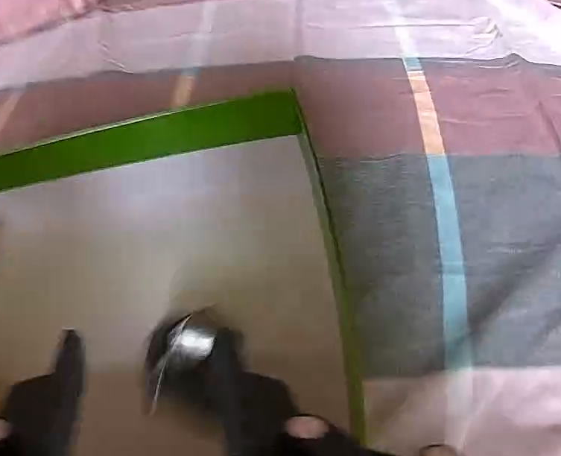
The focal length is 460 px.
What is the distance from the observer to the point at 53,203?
1.056 ft

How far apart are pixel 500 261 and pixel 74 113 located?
0.380m

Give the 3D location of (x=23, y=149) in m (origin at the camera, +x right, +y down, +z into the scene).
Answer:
(-0.164, -0.052, 0.260)

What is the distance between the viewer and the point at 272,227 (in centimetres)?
29.3

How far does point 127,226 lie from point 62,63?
27.7 centimetres

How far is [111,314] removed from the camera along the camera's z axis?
0.867 feet

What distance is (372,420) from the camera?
0.217 meters

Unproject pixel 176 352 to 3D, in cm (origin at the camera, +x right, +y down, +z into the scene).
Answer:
(-5.3, 6.6, 23.2)

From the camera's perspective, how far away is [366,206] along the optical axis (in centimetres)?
29.5

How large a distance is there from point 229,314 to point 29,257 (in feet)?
0.514

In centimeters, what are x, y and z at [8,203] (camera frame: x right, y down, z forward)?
(-21.9, -2.0, 32.6)

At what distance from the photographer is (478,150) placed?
1.029 feet

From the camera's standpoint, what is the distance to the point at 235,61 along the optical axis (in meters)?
0.411

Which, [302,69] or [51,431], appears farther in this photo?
[302,69]

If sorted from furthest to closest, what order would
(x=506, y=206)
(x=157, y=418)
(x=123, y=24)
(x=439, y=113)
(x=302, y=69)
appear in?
(x=123, y=24)
(x=302, y=69)
(x=439, y=113)
(x=506, y=206)
(x=157, y=418)

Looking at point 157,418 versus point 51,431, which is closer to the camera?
point 51,431

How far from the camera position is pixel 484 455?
0.197 metres

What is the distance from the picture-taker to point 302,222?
0.958 feet

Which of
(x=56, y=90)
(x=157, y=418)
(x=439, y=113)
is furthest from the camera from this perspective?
(x=56, y=90)

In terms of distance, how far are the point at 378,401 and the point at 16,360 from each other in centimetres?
21.8

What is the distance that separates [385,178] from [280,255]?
92mm

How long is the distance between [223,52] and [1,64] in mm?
289
